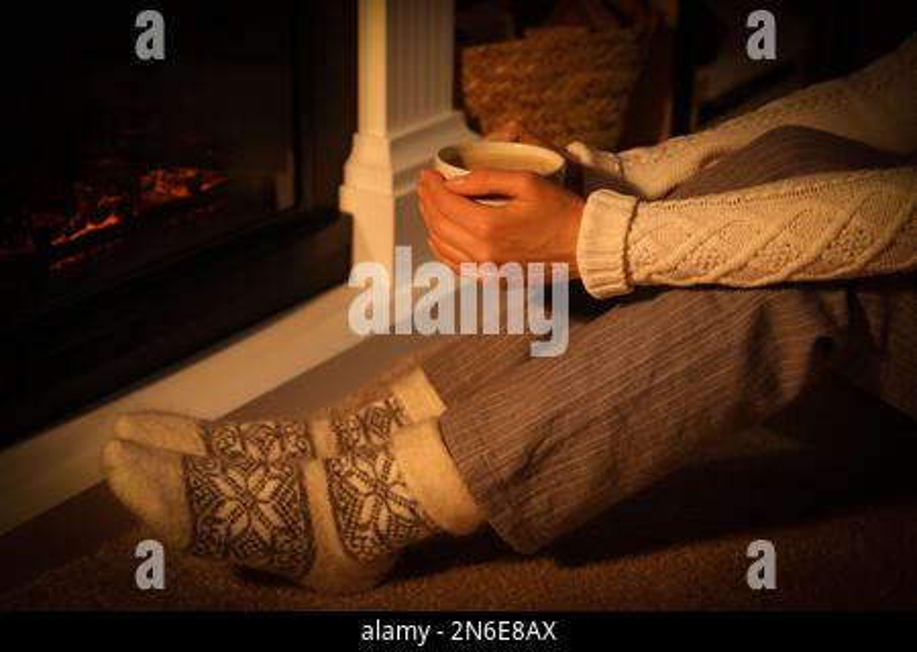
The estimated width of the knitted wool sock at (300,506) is ten centimetres.
